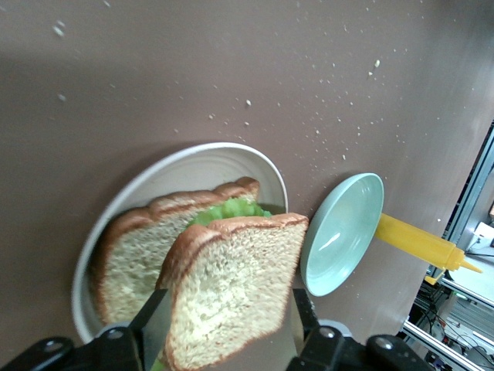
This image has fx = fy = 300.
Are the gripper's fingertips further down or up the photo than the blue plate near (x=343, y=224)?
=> down
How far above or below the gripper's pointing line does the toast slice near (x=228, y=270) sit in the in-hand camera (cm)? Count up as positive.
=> +0.8
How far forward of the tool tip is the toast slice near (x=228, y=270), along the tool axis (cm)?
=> 2.8
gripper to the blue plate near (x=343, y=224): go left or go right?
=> right
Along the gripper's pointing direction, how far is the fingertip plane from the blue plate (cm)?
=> 32.3
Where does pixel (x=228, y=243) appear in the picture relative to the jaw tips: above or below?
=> above
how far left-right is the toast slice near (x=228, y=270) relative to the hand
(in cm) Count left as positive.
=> +0.3
